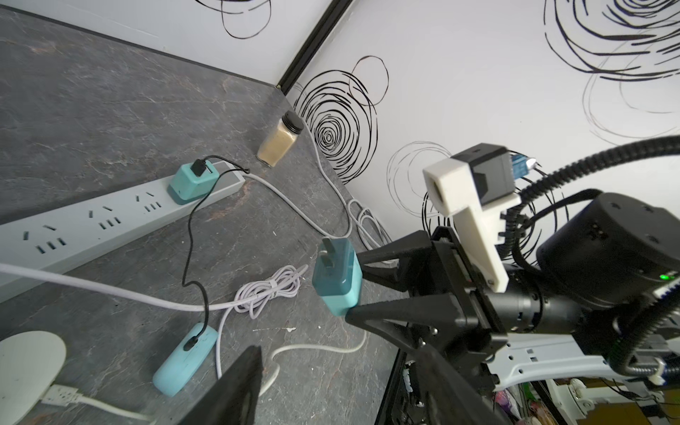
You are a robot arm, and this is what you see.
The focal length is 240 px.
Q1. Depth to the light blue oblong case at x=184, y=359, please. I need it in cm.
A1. The light blue oblong case at x=184, y=359 sits about 21.2 cm away.

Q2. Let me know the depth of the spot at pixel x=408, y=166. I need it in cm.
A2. I'd say 66.2 cm.

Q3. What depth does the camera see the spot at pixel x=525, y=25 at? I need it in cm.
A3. About 49.6 cm from the camera.

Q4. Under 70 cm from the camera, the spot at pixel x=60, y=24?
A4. yes

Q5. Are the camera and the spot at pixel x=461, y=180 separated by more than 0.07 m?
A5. yes

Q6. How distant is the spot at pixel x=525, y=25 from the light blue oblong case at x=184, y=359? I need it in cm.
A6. My estimate is 77.6 cm.

